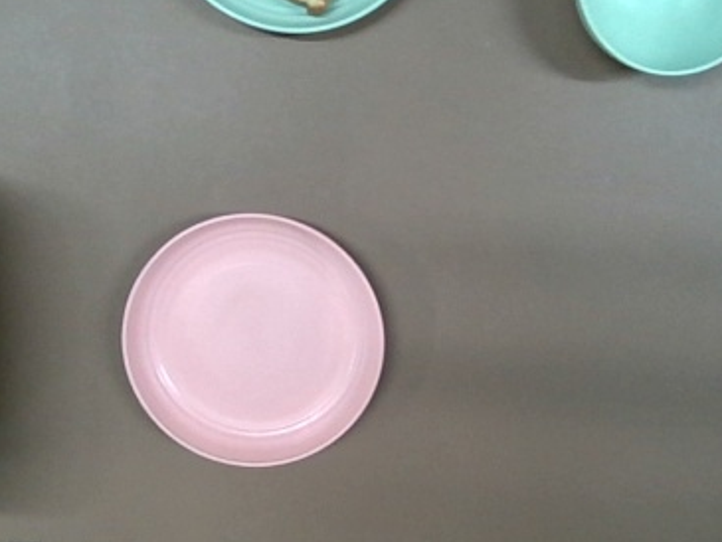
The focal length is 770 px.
How wide does the pink plate at (256, 329) measure?

Approximately 198 millimeters.

